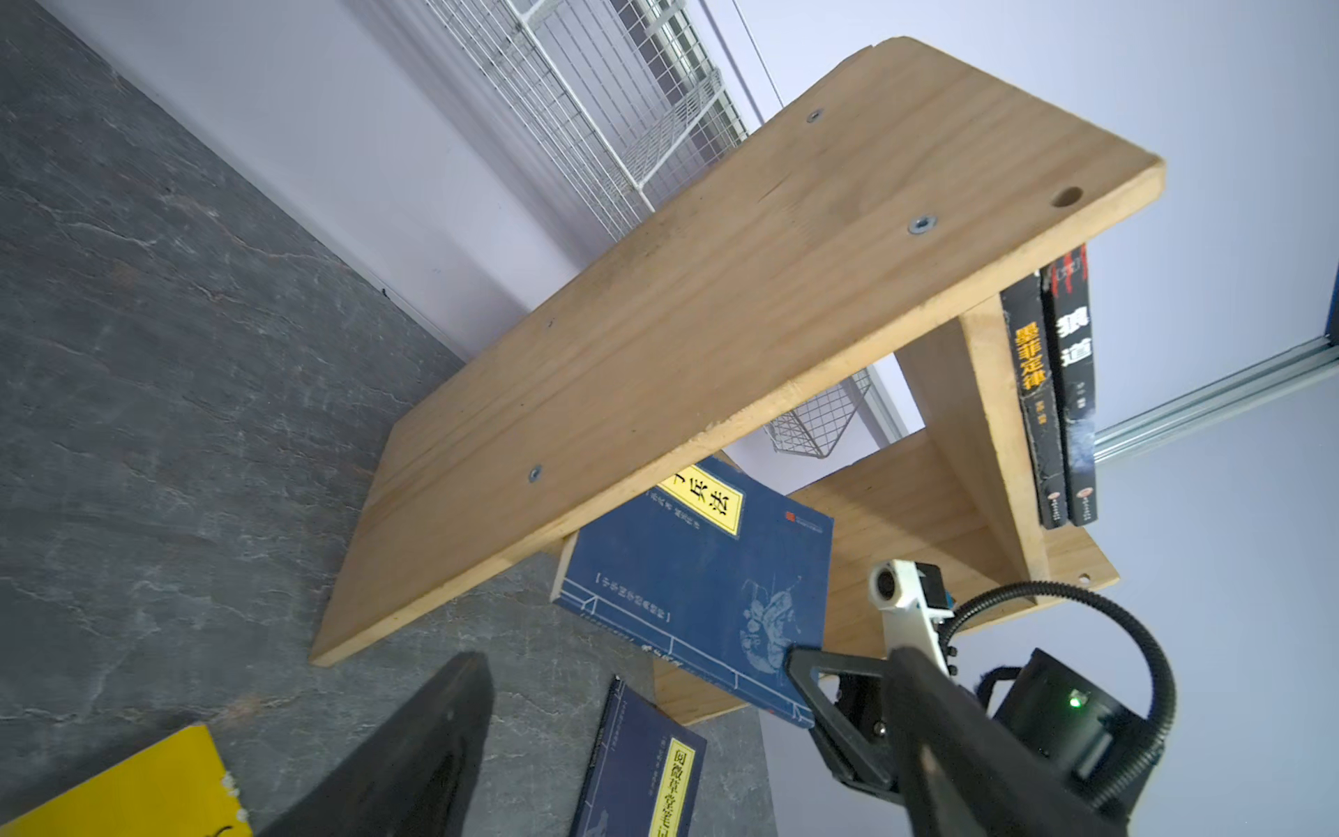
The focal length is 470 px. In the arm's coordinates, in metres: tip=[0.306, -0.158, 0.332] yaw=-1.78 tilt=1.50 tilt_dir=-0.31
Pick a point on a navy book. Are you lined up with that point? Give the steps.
Navy book: pixel (694, 570)
Where the gripper would land if lowered straight down: below the image
Offset right in the image ≈ 0.129 m
Offset up in the image ≈ 0.144 m
Image right, in the arm's axes = (cos(yaw), sin(yaw)) = (cos(-1.78), sin(-1.78)) = (-0.208, -0.978)
Image up, in the arm's axes = (-sin(yaw), cos(yaw)) = (0.978, -0.208)
Move = offset right × image right + offset up × image up = 0.129 × (-0.208, -0.978) + 0.144 × (0.978, -0.208) = (0.114, -0.156) m
Target = tip + move = (0.306, -0.158) + (0.114, -0.156) = (0.420, -0.314) m
Distance to move = √(0.114² + (-0.156)²) = 0.193 m
Lined up (within 0.02 m)? 0.193 ≥ 0.02, so no
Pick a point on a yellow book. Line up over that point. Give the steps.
Yellow book: pixel (169, 792)
Where the gripper would land if lowered straight down: below the image
Offset right in the image ≈ 0.007 m
Offset up in the image ≈ 0.049 m
Image right, in the arm's axes = (cos(yaw), sin(yaw)) = (cos(-1.78), sin(-1.78)) = (-0.208, -0.978)
Image up, in the arm's axes = (-sin(yaw), cos(yaw)) = (0.978, -0.208)
Move = offset right × image right + offset up × image up = 0.007 × (-0.208, -0.978) + 0.049 × (0.978, -0.208) = (0.046, -0.017) m
Target = tip + move = (0.306, -0.158) + (0.046, -0.017) = (0.352, -0.175) m
Distance to move = √(0.046² + (-0.017)²) = 0.049 m
Lined up to begin with (within 0.02 m)? 0.049 ≥ 0.02, so no
